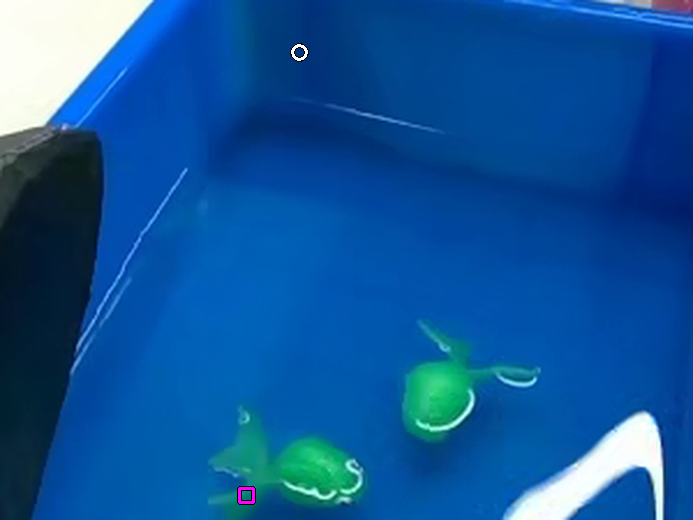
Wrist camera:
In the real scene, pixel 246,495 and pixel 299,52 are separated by 152 millimeters, point to point.
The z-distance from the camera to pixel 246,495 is 232 millimeters.
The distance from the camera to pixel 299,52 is 307 millimeters.
